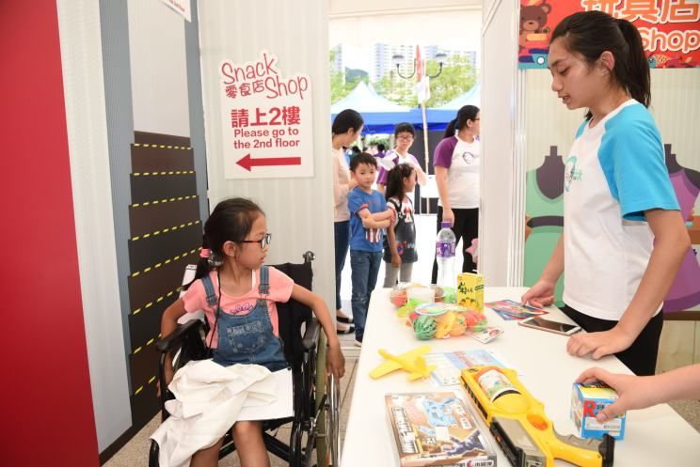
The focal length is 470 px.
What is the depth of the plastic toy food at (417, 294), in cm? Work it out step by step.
Edge pixels: (389, 297), (442, 289)
True span: about 17.5 cm
Apparent span = sqrt((442 - 389)^2 + (297 - 289)^2) = 54 px
Distance from the camera = focal length * true span / apparent span = 470 * 17.5 / 54 = 152.3 cm
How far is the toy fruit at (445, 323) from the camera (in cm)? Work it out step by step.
Edge pixels: (449, 310), (442, 338)
True span: about 7.7 cm
Apparent span = sqrt((449 - 442)^2 + (338 - 310)^2) = 29 px
Distance from the camera = focal length * true span / apparent span = 470 * 7.7 / 29 = 124.8 cm
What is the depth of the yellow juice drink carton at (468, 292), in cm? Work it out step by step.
Edge pixels: (471, 273), (471, 309)
True span: about 10.8 cm
Apparent span = 309 - 273 = 36 px
Distance from the camera = focal length * true span / apparent span = 470 * 10.8 / 36 = 141.0 cm
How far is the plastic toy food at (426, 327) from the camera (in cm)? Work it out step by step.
Edge pixels: (424, 315), (424, 340)
True span: about 6.6 cm
Apparent span = 340 - 315 = 25 px
Distance from the camera = focal length * true span / apparent span = 470 * 6.6 / 25 = 124.1 cm
